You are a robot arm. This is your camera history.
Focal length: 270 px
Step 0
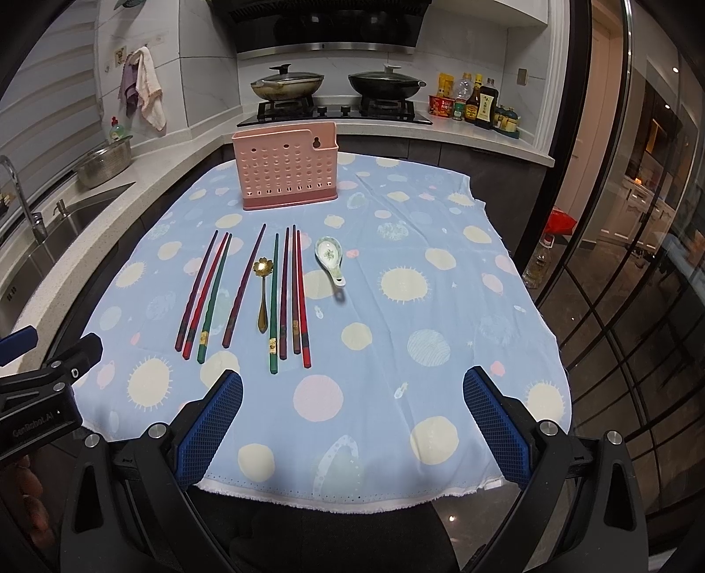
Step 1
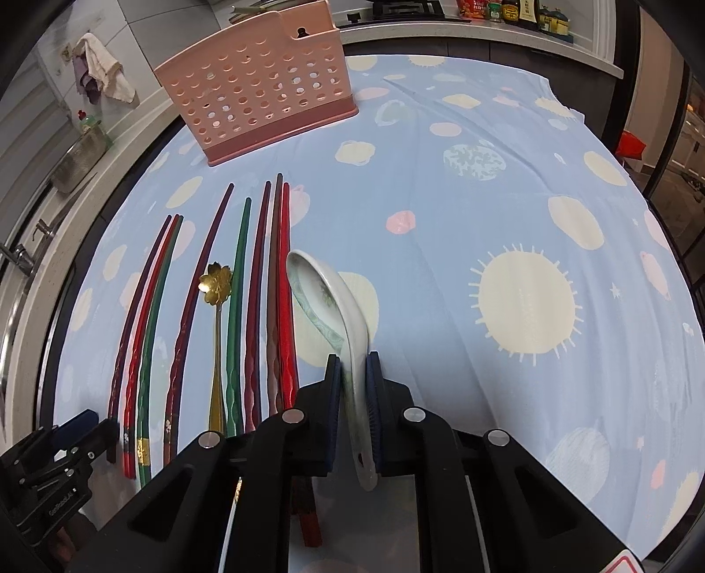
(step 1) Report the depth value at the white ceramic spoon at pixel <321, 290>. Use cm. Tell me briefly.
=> Maybe 14.3 cm.
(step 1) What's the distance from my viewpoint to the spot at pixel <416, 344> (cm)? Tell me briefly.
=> About 12.7 cm from the camera.
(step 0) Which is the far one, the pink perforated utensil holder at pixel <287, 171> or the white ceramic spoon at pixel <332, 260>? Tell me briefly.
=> The pink perforated utensil holder, by depth.
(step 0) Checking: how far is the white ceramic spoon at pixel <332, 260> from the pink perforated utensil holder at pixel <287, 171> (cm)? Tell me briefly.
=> ~20.4 cm
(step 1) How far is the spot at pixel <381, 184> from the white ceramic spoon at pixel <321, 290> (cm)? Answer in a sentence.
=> That's roughly 9.3 cm.
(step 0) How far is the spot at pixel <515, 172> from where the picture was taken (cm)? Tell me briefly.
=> Roughly 89.8 cm.
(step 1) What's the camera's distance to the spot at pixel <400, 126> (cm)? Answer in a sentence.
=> That's 22.1 cm.
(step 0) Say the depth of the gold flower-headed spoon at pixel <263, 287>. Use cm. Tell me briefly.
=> About 33.9 cm.
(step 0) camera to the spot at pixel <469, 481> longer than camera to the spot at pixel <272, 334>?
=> no
